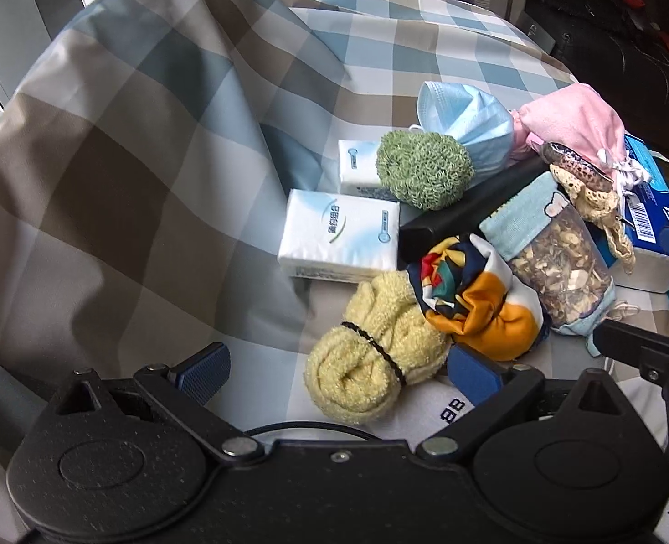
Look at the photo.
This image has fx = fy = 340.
Prompt: Estimate the camera's range to pixel <182, 342>. Use cm. Reply in plain English.
Response: The z-distance from the camera to pixel <182, 342> is 17.4 cm.

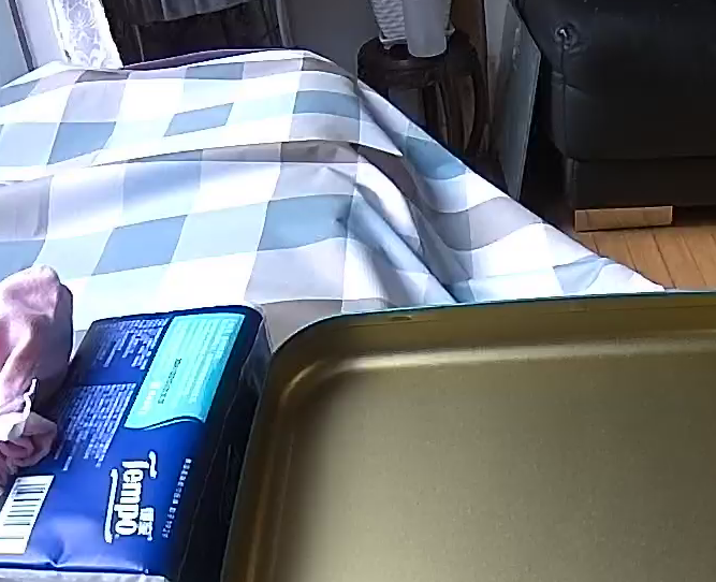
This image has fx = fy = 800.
Prompt: Estimate the camera's range to pixel <580, 113>. Use cm. Reply in plain English.
Response: The z-distance from the camera to pixel <580, 113> is 105.6 cm.

